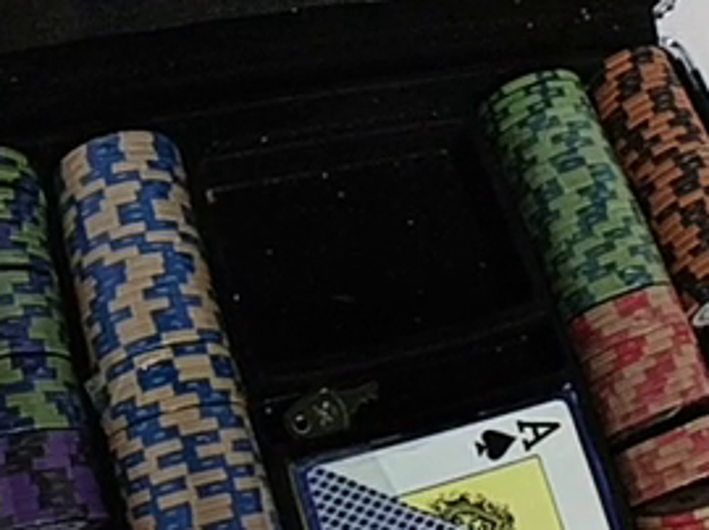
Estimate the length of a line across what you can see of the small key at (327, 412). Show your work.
Real span ≈ 2.3 cm
Edges: (286, 419), (358, 407)
Span in pixels = √((358 - 286)² + (419 - 407)²) = 73 px
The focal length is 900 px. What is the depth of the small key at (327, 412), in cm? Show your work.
Distance = focal length · real span / span in pixels = 900 · 2.3 / 73 = 28.4 cm
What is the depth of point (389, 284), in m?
0.292
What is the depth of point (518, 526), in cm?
24.9
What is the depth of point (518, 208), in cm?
29.1
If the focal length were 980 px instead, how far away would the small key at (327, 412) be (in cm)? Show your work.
Distance = focal length · real span / span in pixels = 980 · 2.3 / 73 = 30.9 cm
